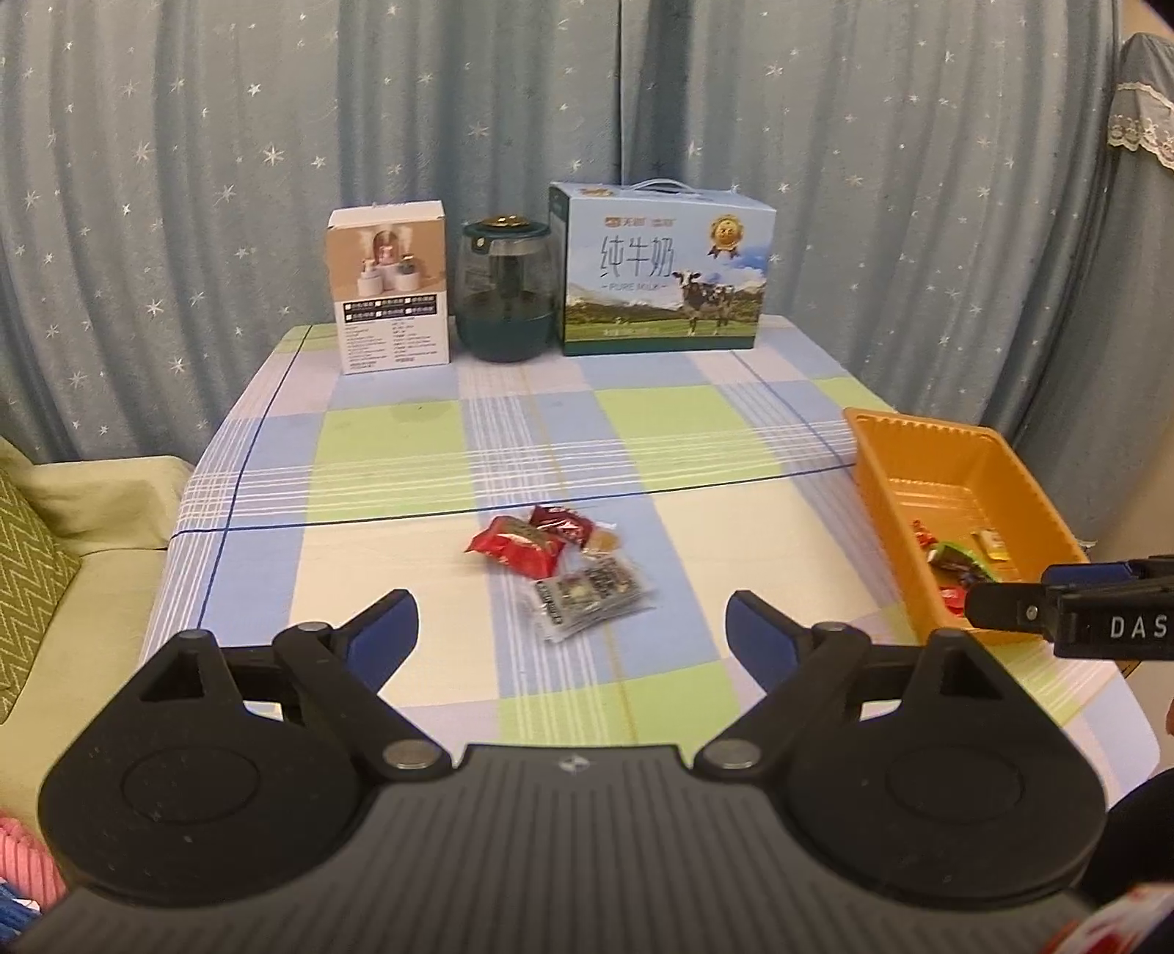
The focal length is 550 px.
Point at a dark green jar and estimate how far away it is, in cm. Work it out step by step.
Pixel: (503, 310)
Edge pixels: (457, 288), (553, 288)
Size in the image = 553 - 457 = 96 px
Real size ≈ 11.2 cm
Depth = focal length × real size / size in the image = 550 × 11.2 / 96 = 64.2 cm
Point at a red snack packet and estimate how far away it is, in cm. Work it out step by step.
Pixel: (511, 541)
Edge pixels: (482, 531), (557, 561)
Size in the image = √((557 - 482)² + (561 - 531)²) = 81 px
Real size ≈ 5.8 cm
Depth = focal length × real size / size in the image = 550 × 5.8 / 81 = 39.4 cm
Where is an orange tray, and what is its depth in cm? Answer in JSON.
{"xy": [955, 478], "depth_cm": 49.5}
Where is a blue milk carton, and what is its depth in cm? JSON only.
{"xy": [658, 263], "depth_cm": 62.7}
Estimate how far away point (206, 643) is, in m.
0.078
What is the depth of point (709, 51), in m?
0.613
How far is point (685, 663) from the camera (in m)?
0.339
